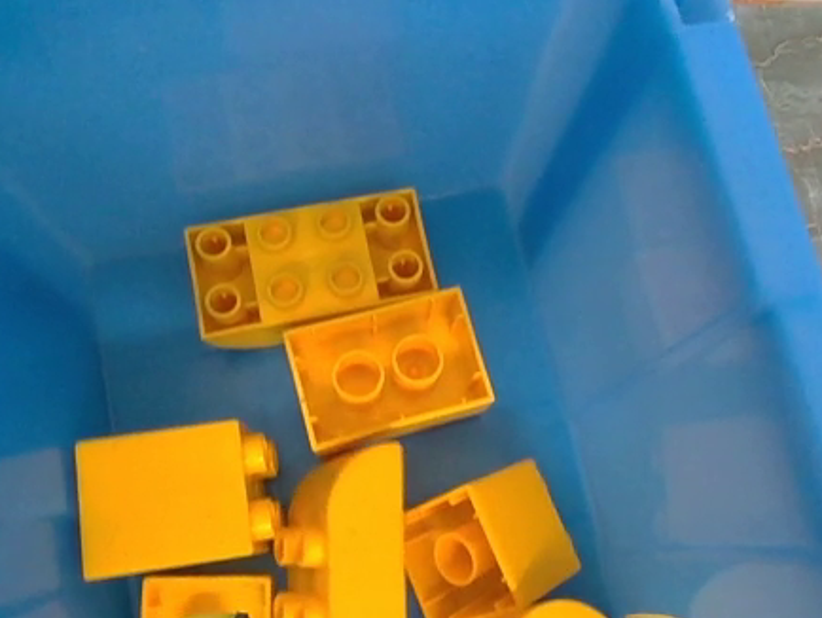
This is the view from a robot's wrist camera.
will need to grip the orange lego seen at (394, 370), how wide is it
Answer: 0.032m
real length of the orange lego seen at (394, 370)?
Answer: 0.047m
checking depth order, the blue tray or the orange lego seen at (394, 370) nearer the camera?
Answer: the blue tray
